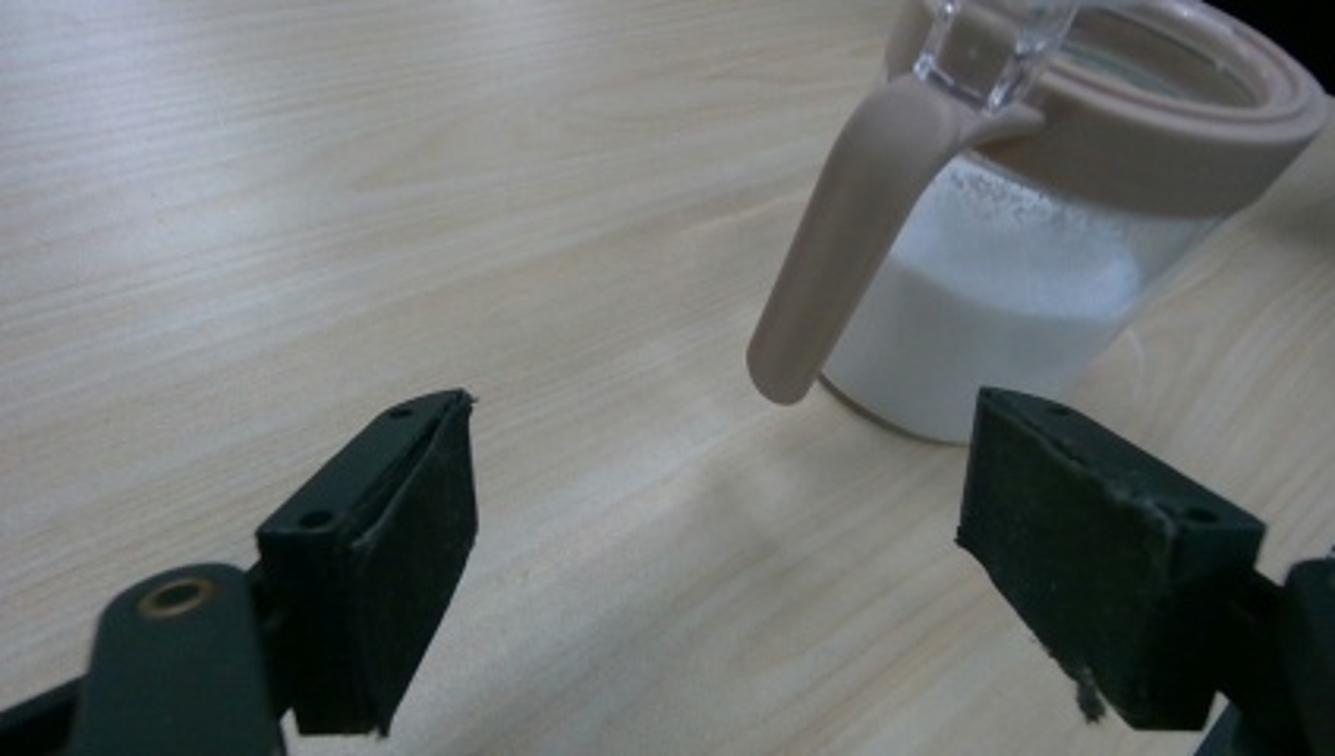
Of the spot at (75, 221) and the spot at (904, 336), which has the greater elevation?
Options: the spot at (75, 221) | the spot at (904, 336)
the spot at (904, 336)
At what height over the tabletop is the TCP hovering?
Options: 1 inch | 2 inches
2 inches
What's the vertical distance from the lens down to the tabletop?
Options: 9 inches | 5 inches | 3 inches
5 inches
